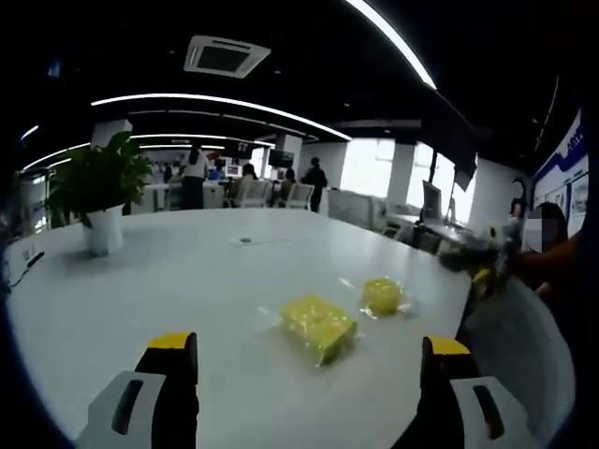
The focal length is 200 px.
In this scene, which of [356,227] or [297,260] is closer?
[297,260]

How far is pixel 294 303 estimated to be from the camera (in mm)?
267

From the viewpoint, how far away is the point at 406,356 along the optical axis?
227 millimetres

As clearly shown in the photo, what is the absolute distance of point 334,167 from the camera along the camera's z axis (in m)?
4.243

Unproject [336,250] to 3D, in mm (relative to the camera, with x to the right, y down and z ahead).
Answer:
(80, 27, 582)

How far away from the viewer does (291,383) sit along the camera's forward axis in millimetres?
177

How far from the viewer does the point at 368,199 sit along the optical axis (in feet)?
4.926

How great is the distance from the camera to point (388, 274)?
18.87 inches

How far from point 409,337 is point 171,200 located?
328.4 centimetres

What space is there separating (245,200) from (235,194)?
235 millimetres

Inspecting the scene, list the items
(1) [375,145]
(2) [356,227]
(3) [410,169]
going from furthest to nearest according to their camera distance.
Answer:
(1) [375,145]
(3) [410,169]
(2) [356,227]

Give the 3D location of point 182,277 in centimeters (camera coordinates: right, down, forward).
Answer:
(-23.7, 6.8, 31.1)

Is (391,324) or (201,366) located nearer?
(201,366)

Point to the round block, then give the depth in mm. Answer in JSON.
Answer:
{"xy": [382, 293], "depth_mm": 334}

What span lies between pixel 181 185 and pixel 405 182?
3.649 m

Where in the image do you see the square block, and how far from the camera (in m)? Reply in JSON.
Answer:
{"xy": [318, 324], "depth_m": 0.236}

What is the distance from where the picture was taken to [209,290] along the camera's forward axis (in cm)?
30.1

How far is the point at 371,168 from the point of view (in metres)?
3.571

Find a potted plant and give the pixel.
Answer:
[94, 197]

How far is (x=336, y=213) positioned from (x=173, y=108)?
5.125 meters
